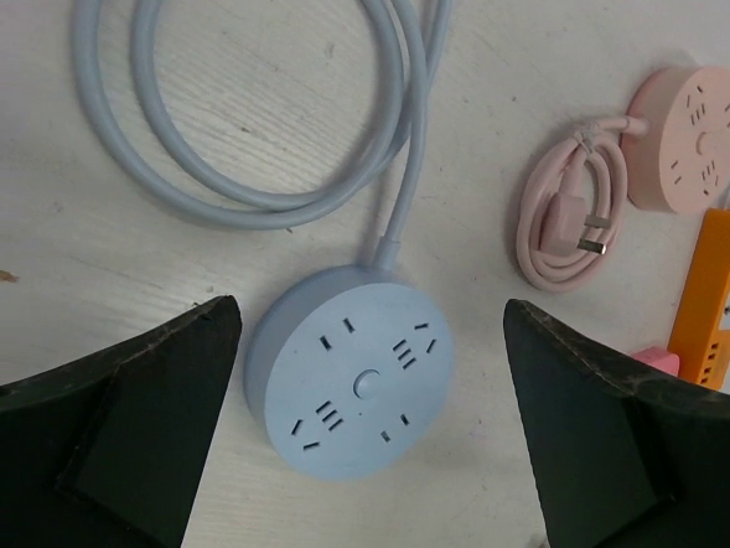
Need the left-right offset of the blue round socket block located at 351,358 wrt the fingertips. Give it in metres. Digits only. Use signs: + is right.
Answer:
-0.011
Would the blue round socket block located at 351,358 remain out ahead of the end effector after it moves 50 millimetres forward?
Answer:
No
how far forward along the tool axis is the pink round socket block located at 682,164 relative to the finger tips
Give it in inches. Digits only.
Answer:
6.7
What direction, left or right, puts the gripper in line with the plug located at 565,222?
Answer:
right
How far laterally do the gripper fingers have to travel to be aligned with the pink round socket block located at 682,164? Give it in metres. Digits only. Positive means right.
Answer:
0.200
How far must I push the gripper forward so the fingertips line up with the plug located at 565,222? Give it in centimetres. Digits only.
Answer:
10.4
